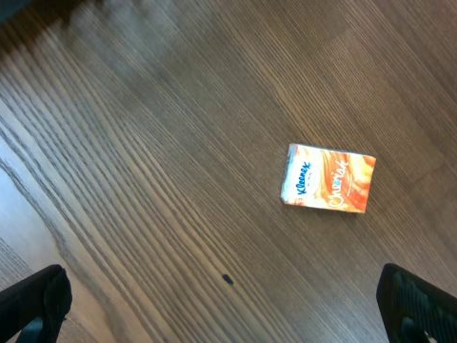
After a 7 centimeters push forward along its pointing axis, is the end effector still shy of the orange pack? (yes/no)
Yes

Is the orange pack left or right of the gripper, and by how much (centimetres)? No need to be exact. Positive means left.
-9

